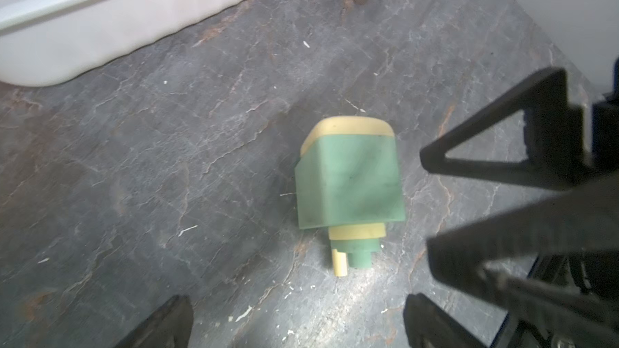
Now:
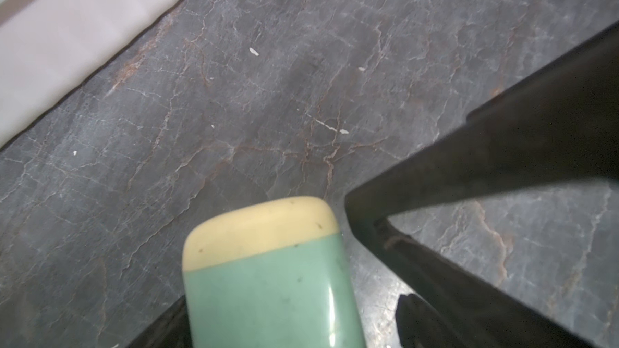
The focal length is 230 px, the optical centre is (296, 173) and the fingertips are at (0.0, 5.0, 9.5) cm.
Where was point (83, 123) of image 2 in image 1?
[173, 62]
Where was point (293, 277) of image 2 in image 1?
[377, 148]
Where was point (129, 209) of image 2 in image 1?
[209, 131]
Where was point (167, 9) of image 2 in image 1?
out of view
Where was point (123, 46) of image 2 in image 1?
[214, 14]
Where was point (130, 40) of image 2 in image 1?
[218, 11]
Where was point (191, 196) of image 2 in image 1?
[257, 131]
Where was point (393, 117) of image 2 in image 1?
[392, 108]
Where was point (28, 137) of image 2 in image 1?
[124, 62]
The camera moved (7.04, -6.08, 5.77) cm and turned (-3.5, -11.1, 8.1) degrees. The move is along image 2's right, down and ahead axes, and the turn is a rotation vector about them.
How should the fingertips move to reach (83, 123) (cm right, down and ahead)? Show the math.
In image 1: (173, 62)
Lens distortion: small
With the camera's turn undone = (173, 62) rotated by (3.5, 11.1, -8.1) degrees = (209, 69)
Parallax in x = 209 − 83 = 126 px
Pixels from centre = 209 − 296 = -87 px
Depth = (focal length × move right − pixels from centre × move ahead) ÷ parallax = (230 × 7.04 − (-87) × 5.77) ÷ 126 = (1619.2 − (-501.99)) ÷ 126 = 2121.19 ÷ 126 = 16.8 cm
Right of the camera ≈ -15.6 cm
Down from the camera ≈ -3.4 cm
From the fingertips = (right, down, depth) − fingertips = (-15.6, -3.4, 16.8) − (0.0, 5.0, 9.5) = (-15.6, -8.4, 7.3) cm
Between the fingers? no
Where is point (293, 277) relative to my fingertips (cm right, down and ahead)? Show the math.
In image 1: (377, 148)
Lens distortion: small
With the camera's turn undone = (377, 148) rotated by (3.5, 11.1, -8.1) degrees = (427, 115)
Parallax in y = 115 − 277 = -162 px
Pixels from centre = 115 − 173 = -58 px
Depth = (focal length × move down − pixels from centre × move ahead) ÷ parallax = (230 × (-6.08) − (-58) × 5.77) ÷ (-162) = (-1398.4 − (-334.66)) ÷ (-162) = -1063.74 ÷ (-162) = 6.6 cm
Right of the camera ≈ -0.1 cm
Down from the camera ≈ 2.8 cm
From the fingertips = (right, down, depth) − fingertips = (-0.1, 2.8, 6.6) − (0.0, 5.0, 9.5) = (-0.1, -2.2, -2.9) cm
Between the fingers? no
